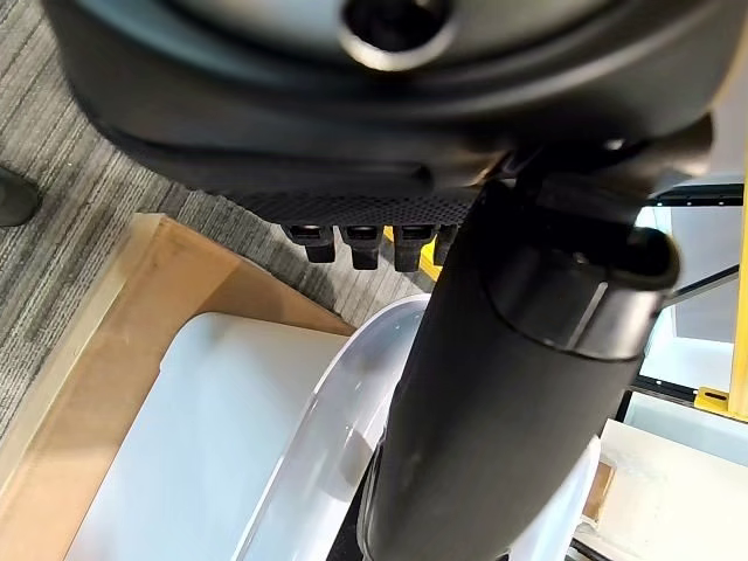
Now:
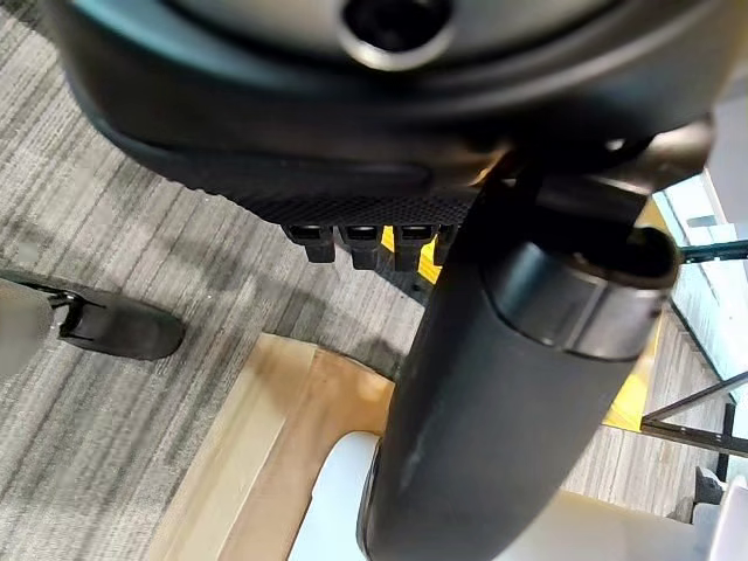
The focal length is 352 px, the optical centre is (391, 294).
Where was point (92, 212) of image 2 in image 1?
out of view
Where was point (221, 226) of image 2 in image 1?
hidden
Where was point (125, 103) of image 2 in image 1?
on the gripper
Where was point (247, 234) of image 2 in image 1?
hidden
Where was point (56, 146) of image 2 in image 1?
out of view
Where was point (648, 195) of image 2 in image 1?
on the gripper
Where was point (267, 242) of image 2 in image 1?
hidden
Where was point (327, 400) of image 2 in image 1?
[178, 273]
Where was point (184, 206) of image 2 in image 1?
[38, 54]
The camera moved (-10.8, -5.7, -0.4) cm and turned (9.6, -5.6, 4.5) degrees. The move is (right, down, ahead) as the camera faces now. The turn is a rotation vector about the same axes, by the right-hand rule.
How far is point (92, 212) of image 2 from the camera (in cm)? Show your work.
In image 1: out of view, so can't triangulate
Depth by eye ~ 44.6 cm
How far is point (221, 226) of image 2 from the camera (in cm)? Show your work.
In image 1: hidden, so can't triangulate
Depth by eye ~ 51.0 cm
